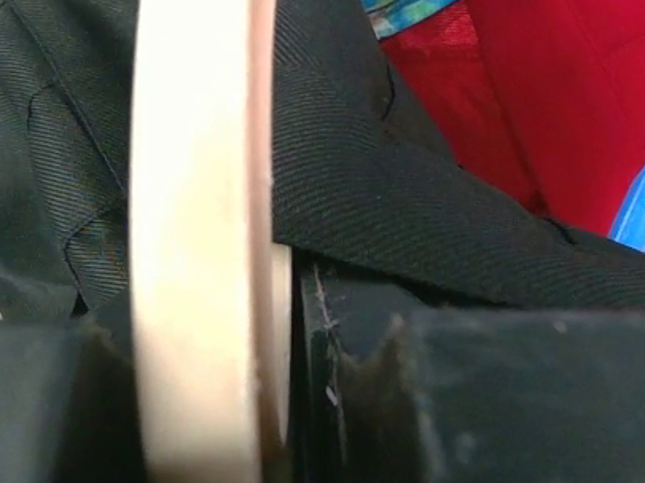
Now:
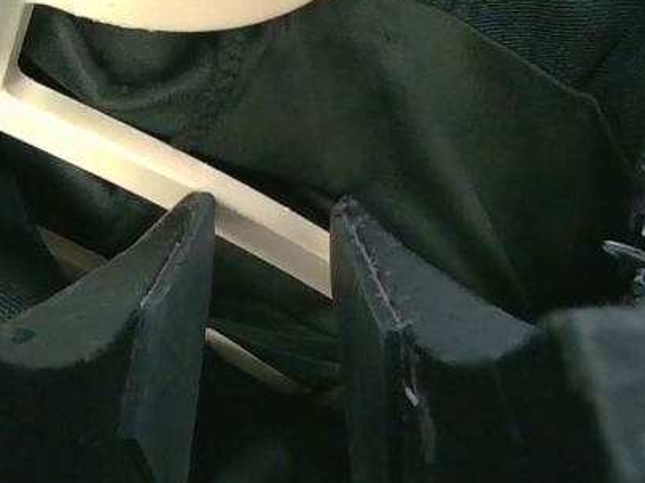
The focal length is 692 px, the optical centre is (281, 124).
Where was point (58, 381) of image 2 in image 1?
on the gripper
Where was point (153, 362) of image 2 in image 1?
on the gripper
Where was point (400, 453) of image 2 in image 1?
on the gripper
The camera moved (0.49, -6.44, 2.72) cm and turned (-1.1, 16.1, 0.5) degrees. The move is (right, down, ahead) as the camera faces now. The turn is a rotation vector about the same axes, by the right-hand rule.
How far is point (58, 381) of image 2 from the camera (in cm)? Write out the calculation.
Match in image 1: it moves with the camera, so can't triangulate
Depth by eye ≈ 4.8 cm
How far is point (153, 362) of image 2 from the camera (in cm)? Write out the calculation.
Match in image 1: it moves with the camera, so can't triangulate
Depth by eye ≈ 7.9 cm
